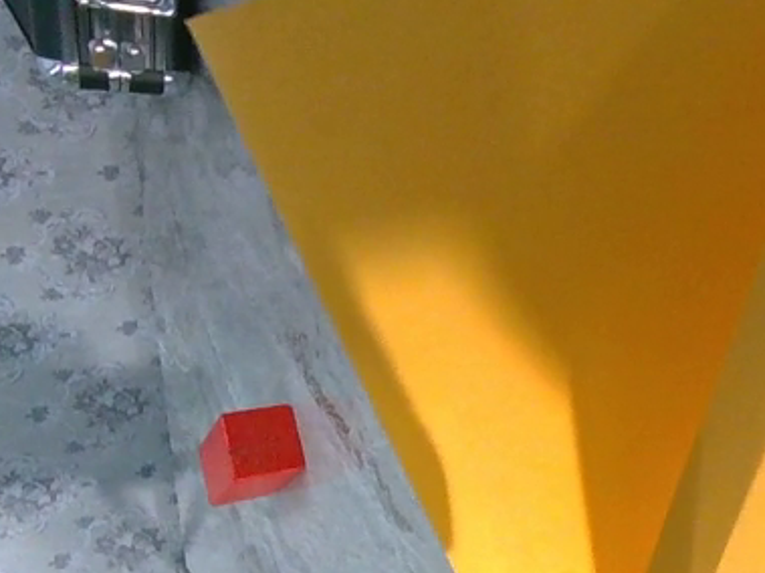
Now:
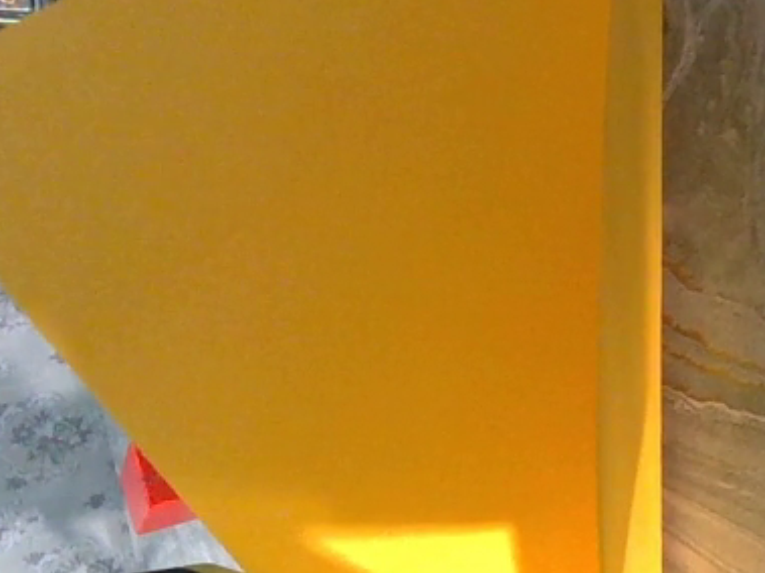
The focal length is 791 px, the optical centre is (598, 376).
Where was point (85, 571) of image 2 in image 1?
[131, 539]
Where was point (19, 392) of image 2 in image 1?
[84, 360]
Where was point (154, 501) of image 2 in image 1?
[240, 474]
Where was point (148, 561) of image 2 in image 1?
[195, 534]
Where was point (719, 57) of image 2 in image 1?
out of view
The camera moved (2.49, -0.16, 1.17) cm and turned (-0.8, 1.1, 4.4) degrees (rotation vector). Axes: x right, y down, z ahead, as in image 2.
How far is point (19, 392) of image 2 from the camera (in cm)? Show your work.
Same point in image 1: (84, 360)
Lens distortion: too large to triangulate
Depth by eye ≈ 56.7 cm
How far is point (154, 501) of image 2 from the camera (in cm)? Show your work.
Same point in image 1: (240, 474)
Lens distortion: small
Without the rotation = (240, 474) rotated by (0.8, -1.1, -4.4) degrees = (230, 492)
Disparity in x = 230 - 154 = 76 px
Pixels from centre = 230 - 598 = -368 px
Depth = (focal length * move right - pixels from centre * move ahead) / disparity = (791 * 2.49 - (-368) * 1.17) / 76 = (1969.59 - (-430.56)) / 76 = 2400.15 / 76 = 31.6 cm
